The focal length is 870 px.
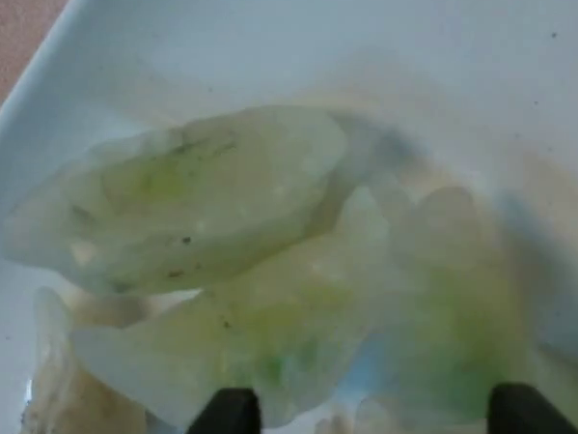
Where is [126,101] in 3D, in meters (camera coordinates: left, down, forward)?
(0.031, -0.022, 0.168)

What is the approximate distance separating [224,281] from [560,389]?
55 millimetres

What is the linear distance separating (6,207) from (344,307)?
8.6cm

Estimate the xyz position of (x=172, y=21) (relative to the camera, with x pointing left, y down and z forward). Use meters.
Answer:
(0.021, -0.036, 0.163)

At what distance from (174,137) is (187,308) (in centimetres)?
2.9

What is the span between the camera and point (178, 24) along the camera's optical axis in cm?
16.2

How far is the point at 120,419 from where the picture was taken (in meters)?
0.164

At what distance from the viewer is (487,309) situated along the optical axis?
132 millimetres

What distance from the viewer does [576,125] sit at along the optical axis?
0.145 m

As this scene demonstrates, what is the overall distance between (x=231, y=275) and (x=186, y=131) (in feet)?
0.084

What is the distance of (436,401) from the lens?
5.22 inches

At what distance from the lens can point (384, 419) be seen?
136 mm

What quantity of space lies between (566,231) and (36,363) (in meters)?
0.104

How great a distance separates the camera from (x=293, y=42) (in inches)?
6.17

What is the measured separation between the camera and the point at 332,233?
0.135 m

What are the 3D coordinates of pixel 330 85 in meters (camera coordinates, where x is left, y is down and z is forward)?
(-0.007, -0.023, 0.156)

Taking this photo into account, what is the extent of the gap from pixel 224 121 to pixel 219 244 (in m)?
0.021

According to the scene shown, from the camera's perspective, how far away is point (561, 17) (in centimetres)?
14.4
